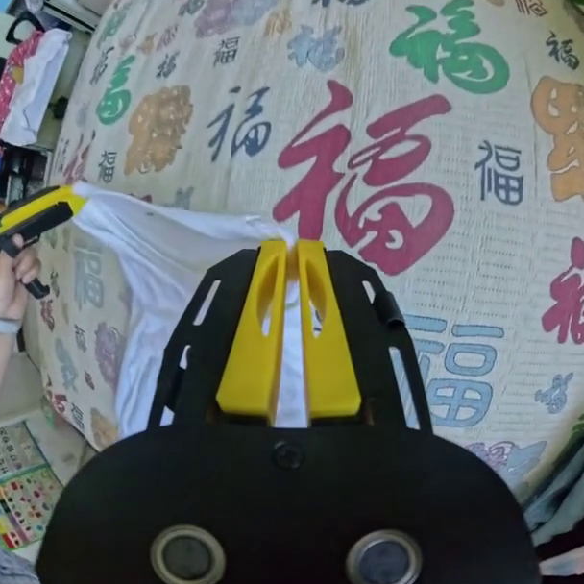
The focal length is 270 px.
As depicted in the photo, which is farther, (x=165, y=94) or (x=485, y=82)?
(x=165, y=94)

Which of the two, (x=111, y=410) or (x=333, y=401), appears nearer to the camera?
(x=333, y=401)

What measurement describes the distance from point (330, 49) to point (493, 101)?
8.17 inches

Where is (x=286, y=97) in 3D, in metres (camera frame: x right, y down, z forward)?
(-0.007, -0.238, 0.277)

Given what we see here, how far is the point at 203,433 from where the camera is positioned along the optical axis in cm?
5.3

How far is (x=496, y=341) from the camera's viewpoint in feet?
0.79

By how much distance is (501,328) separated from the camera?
0.24m

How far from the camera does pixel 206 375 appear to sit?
69 millimetres

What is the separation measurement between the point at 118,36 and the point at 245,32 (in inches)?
17.65

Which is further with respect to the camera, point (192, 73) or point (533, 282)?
point (192, 73)

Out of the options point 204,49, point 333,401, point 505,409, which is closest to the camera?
point 333,401

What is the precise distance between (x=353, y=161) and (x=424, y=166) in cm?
7.6

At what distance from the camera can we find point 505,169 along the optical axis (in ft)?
0.68

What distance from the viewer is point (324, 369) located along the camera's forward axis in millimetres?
71

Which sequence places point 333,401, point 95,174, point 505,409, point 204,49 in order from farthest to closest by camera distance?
point 95,174, point 204,49, point 505,409, point 333,401

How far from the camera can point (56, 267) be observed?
0.55 meters

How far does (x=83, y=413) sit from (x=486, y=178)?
98.5 cm

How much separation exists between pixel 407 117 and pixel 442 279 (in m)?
0.18

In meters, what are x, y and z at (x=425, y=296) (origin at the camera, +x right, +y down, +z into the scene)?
(0.138, 0.008, 0.260)

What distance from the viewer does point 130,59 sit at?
1.231 ft

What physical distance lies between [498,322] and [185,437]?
30.2 cm

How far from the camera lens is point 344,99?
0.833 feet

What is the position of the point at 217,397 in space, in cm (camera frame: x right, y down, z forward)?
(-1.9, 2.7, 6.5)
